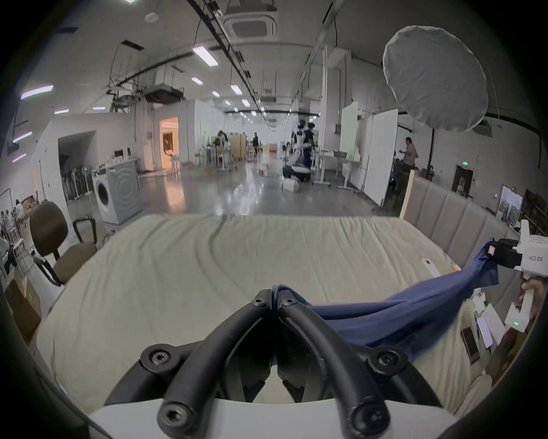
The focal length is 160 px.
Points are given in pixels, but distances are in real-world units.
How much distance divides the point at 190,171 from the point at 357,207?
5379mm

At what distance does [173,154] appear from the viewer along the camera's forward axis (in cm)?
586.6

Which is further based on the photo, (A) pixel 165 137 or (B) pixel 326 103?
(A) pixel 165 137

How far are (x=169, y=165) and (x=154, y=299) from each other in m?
7.383

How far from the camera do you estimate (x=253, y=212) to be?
2241 millimetres

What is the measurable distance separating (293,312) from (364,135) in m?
4.166

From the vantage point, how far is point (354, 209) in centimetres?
247.6

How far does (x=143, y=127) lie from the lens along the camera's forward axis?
458.8cm

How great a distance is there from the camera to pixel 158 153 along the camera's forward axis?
18.266 feet

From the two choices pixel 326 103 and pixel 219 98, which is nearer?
pixel 326 103

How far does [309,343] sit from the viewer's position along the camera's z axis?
0.057 meters

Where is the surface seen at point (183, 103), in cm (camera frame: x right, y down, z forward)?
(-377.7, -490.1, 494.6)

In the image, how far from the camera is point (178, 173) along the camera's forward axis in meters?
4.883

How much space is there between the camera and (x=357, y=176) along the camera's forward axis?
360.5 centimetres

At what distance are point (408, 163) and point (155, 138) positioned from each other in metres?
9.073

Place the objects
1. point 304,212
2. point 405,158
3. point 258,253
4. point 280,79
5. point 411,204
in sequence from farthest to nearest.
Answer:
point 280,79 > point 405,158 > point 304,212 > point 411,204 > point 258,253

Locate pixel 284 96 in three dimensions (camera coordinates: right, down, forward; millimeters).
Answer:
(435, -5480, 5851)

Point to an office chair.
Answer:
(54, 240)
